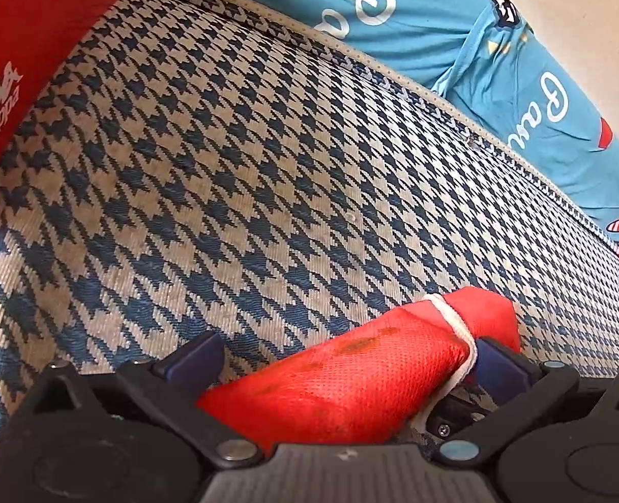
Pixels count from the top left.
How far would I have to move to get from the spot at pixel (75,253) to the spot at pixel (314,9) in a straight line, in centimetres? roughly 33.6 cm
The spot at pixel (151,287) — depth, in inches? Maybe 6.0 in.
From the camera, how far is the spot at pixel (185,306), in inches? 6.1 in or so.
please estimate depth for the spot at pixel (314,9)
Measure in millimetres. About 337 mm from the camera.
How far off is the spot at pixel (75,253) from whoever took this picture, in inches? Maybe 5.4 in.
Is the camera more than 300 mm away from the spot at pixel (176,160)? nope
